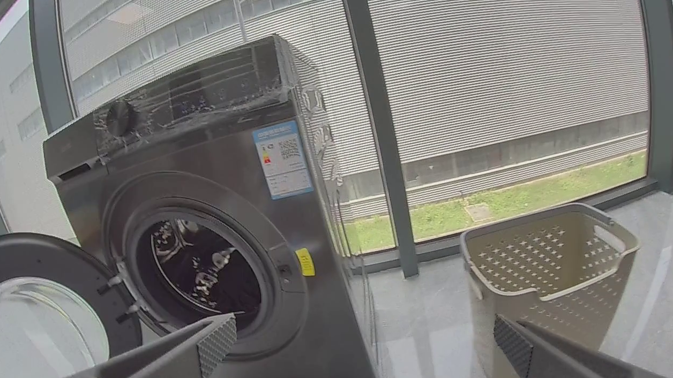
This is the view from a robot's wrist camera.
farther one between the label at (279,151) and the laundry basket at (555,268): the laundry basket
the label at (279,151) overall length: 0.106 meters
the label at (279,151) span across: 0.066 meters
